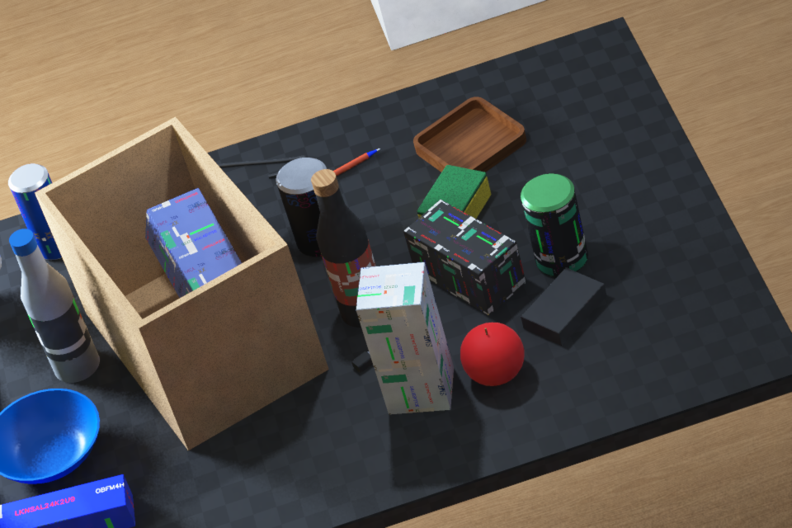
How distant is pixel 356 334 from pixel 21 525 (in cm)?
47.8

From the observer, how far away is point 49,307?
118.35 inches

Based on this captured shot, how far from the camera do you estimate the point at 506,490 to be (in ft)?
12.161

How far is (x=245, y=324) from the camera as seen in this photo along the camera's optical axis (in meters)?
2.912

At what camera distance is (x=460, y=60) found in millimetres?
4424

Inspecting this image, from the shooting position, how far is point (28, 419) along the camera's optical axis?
3.046 metres

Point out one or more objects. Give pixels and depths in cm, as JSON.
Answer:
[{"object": "can", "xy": [554, 223], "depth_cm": 298.8}, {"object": "plug", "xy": [362, 361], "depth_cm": 300.7}]

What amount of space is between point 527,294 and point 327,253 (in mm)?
260

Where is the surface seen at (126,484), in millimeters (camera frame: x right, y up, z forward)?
(-320, -262, 2923)

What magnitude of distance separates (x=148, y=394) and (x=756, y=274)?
0.760 metres

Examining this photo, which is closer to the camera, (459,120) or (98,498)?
(98,498)

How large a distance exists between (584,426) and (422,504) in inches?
8.27

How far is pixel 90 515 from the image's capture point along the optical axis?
2887 mm

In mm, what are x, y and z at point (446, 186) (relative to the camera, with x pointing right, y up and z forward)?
(65, 100, 3155)

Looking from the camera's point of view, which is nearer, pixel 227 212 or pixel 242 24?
pixel 227 212

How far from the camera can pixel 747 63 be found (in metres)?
4.265

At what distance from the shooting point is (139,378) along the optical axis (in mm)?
3039

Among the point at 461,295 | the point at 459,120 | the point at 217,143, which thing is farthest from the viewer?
the point at 217,143
